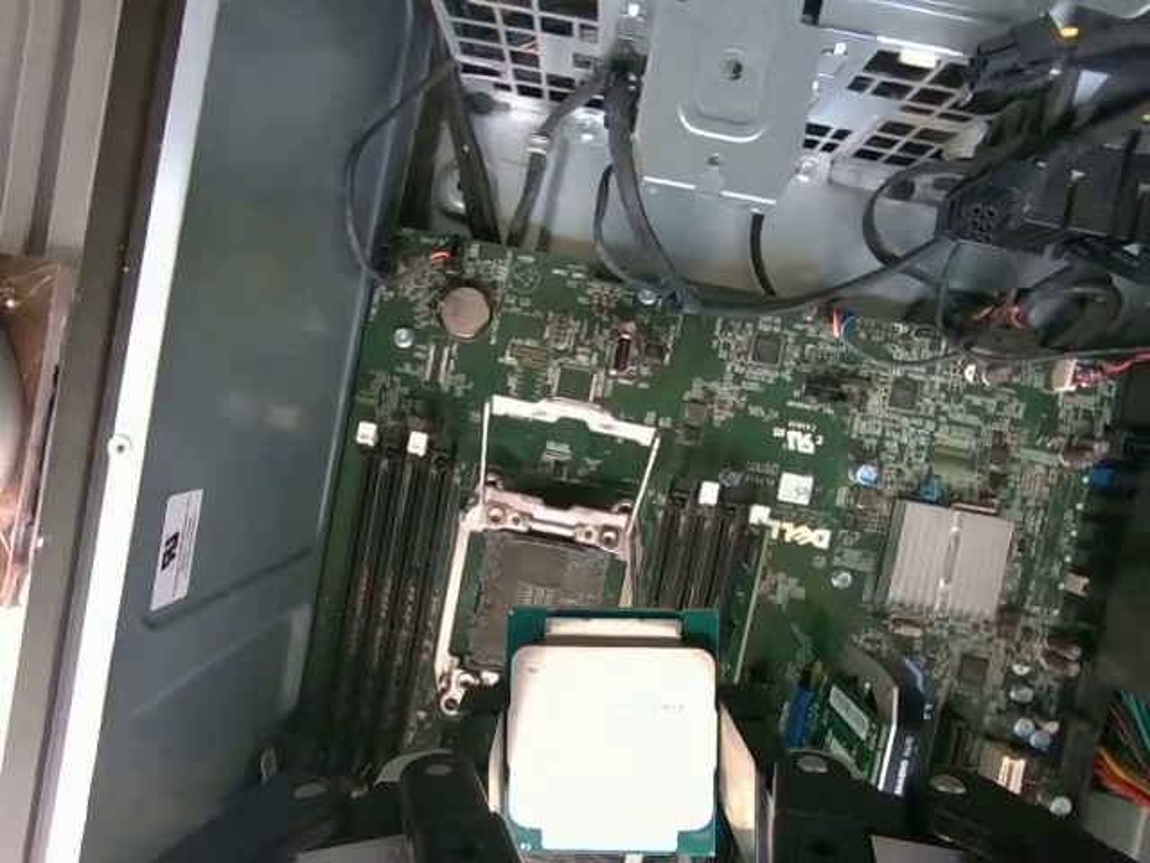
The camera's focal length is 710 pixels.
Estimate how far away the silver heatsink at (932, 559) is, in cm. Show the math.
Physical size ≈ 4.6 cm
Opposite edges: (886, 551), (1003, 573)
Apparent size = sqrt((1003 - 886)^2 + (573 - 551)^2) = 119 px
Distance = focal length * physical size / apparent size = 710 * 4.6 / 119 = 27.4 cm
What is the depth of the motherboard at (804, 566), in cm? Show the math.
Physical size ≈ 31.0 cm
Opposite edges: (336, 496), (1075, 607)
Apparent size = sqrt((1075 - 336)^2 + (607 - 496)^2) = 747 px
Distance = focal length * physical size / apparent size = 710 * 31.0 / 747 = 29.5 cm
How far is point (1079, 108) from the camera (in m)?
0.209
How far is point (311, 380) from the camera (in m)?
0.257
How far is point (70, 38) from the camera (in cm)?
31.7
